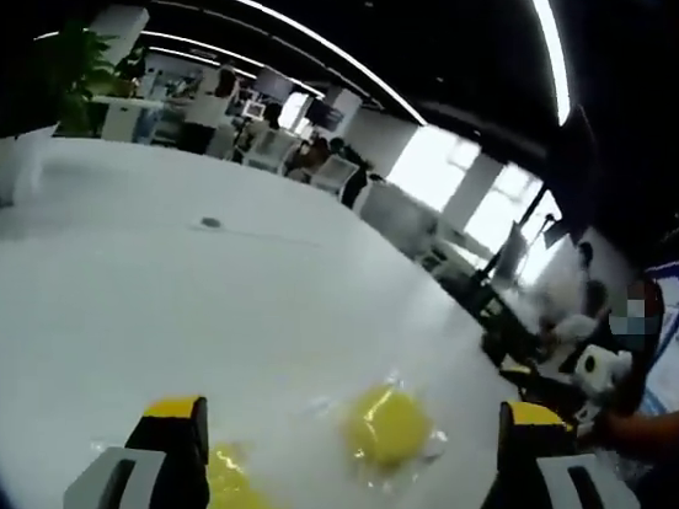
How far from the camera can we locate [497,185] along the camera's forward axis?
4.07 metres

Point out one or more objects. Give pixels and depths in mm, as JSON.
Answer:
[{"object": "round block", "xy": [386, 427], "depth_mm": 193}]

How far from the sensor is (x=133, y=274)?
0.24 m

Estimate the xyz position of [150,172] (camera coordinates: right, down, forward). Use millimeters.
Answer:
(-461, -212, 491)

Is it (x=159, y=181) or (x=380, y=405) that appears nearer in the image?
(x=380, y=405)

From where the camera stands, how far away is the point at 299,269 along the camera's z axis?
1.495 ft

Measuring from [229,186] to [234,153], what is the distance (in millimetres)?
2240

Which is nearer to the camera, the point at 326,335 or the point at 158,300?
the point at 158,300

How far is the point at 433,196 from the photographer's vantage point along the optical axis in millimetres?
4900

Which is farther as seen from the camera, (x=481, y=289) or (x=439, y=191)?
(x=439, y=191)

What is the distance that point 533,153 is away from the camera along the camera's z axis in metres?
3.00

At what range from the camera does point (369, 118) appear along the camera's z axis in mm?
5936

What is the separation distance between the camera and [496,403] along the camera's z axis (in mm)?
368

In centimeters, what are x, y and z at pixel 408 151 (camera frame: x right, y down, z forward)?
(149.5, -230.0, 531.3)

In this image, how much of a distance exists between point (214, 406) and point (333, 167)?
287.8cm

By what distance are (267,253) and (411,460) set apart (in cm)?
38.5

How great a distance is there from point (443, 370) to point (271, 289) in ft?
1.03

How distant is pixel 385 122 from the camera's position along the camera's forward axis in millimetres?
5656
